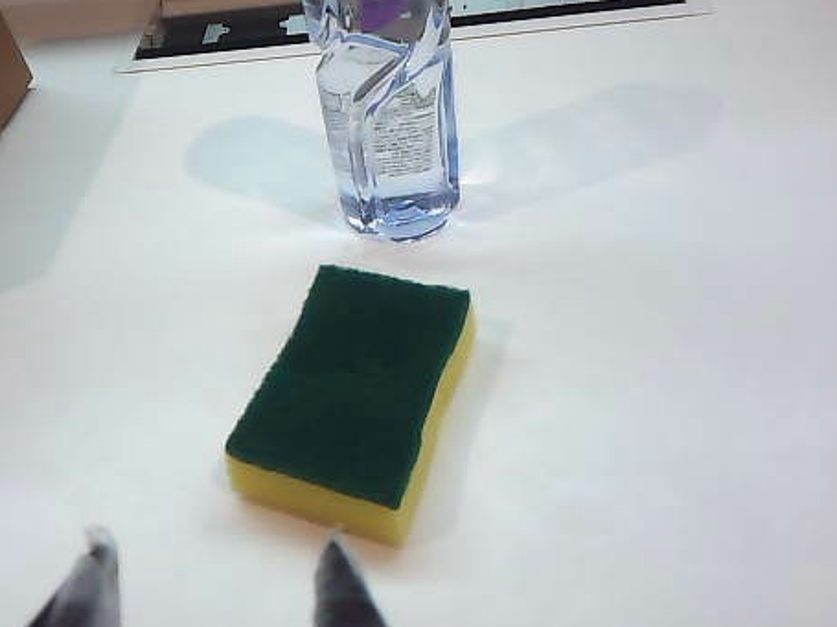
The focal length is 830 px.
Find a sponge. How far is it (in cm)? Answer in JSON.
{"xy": [330, 445], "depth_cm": 30.4}
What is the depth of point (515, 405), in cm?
33.5
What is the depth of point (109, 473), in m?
0.343
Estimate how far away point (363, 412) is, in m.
0.312
